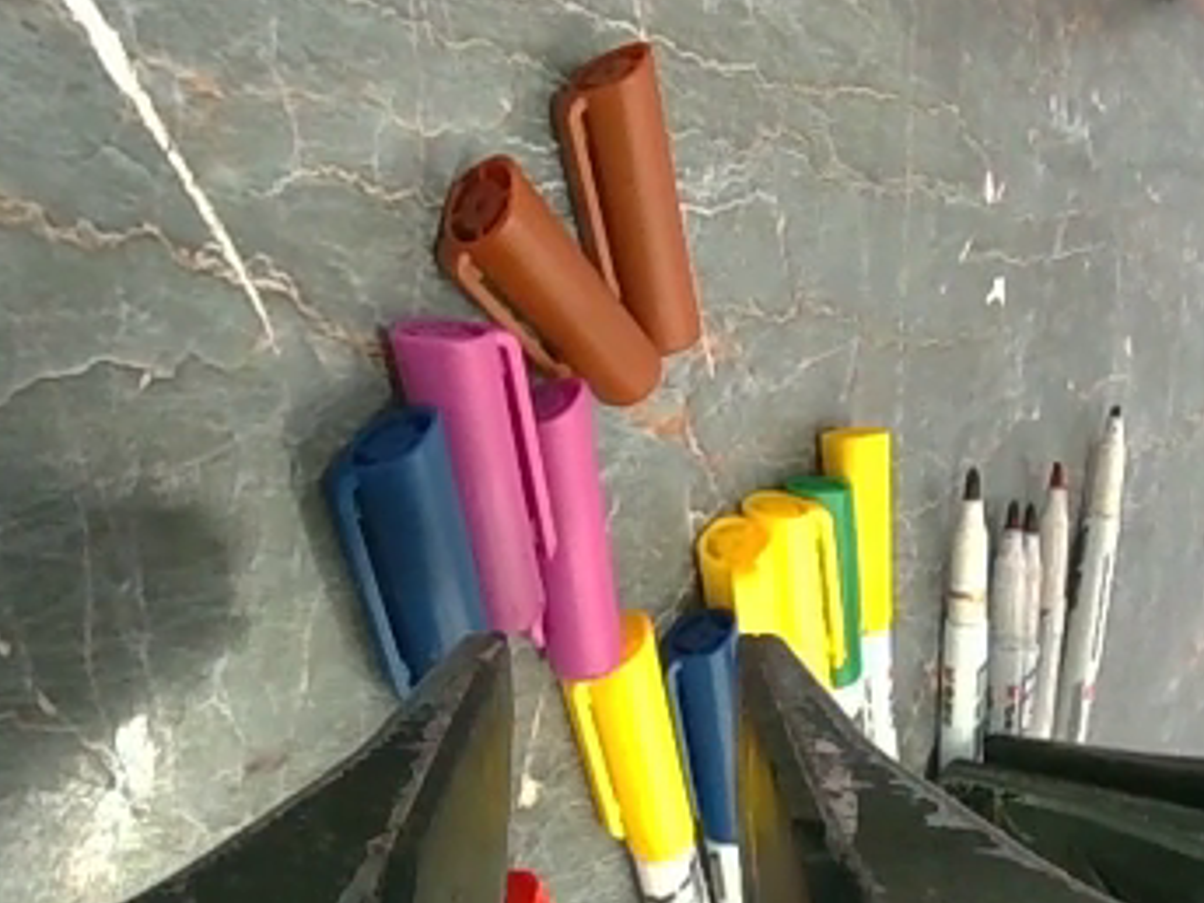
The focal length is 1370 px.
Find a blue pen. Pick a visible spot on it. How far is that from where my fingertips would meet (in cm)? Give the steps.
Where the fingertips would meet: pixel (620, 664), depth ≈ 14.9 cm
Blue pen: pixel (390, 488), depth ≈ 15.3 cm
Ahead = object depth − fingertip depth = 15.3 − 14.9 = 0.4 cm
Right of the fingertips ≈ -2.6 cm
Down from the fingertips ≈ -1.9 cm
Straight-line distance = √(ahead² + right² + down²) = √(0.4² + (-2.6)² + (-1.9)²) = 3.2 cm
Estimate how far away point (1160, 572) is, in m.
0.472
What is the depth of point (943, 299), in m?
0.290
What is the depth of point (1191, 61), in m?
0.420
